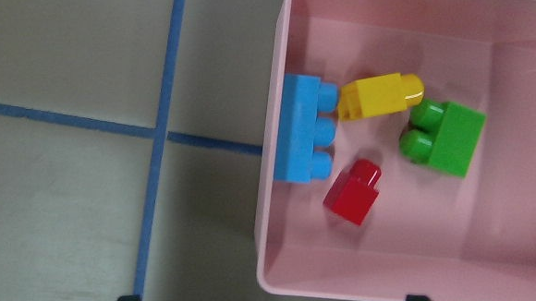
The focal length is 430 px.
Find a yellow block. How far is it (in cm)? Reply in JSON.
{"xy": [384, 94], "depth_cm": 35.9}
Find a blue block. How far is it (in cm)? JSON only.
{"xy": [307, 97], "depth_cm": 36.9}
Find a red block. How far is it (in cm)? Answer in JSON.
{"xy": [349, 198], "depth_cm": 38.1}
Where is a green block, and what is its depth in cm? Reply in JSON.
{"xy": [442, 140], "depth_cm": 37.9}
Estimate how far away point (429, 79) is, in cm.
41.0
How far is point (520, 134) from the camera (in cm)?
42.1
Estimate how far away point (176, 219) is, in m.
0.401
